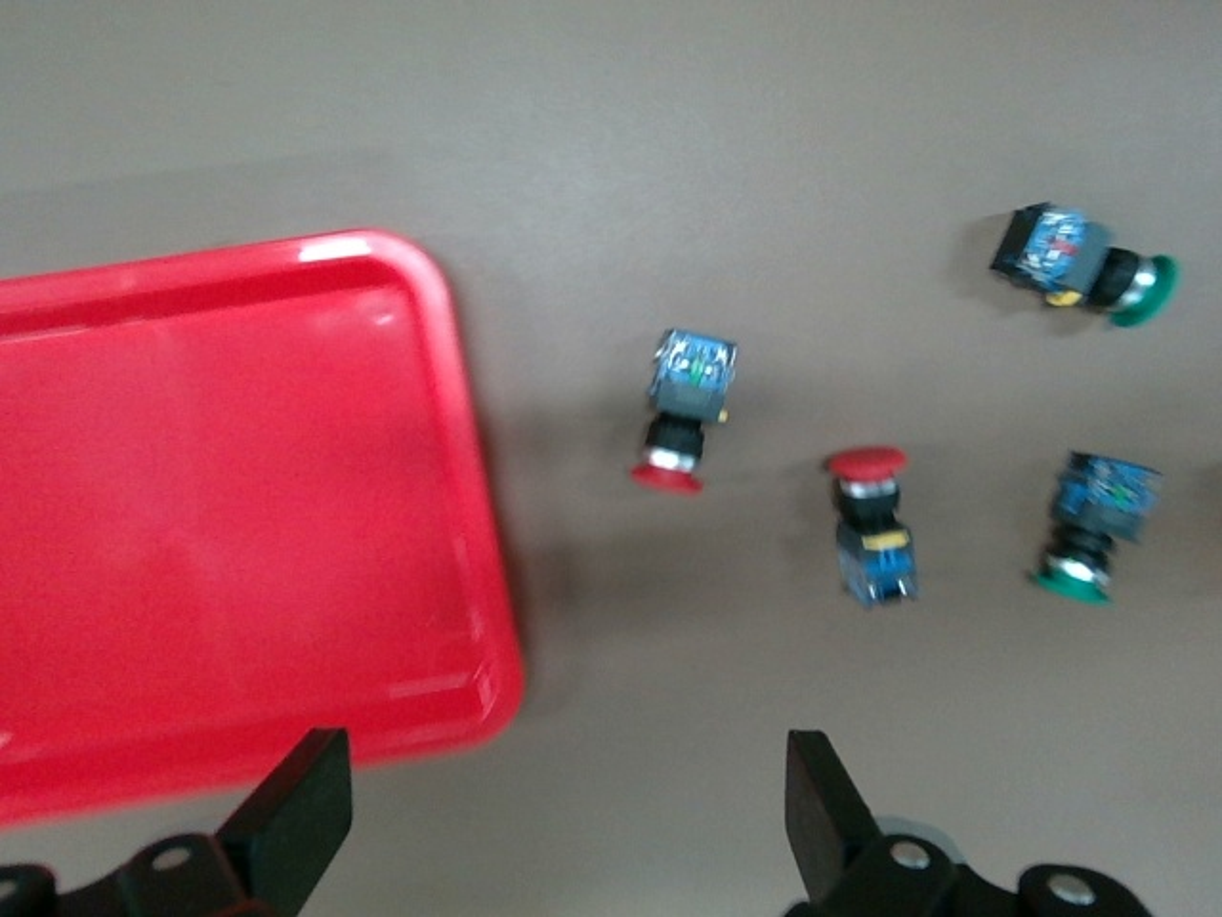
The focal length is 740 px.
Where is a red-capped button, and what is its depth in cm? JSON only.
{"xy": [871, 463], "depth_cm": 38.4}
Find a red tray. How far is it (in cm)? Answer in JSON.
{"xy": [252, 554], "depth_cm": 38.9}
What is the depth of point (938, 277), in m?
0.38
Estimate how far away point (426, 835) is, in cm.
43.2
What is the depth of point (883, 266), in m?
0.38
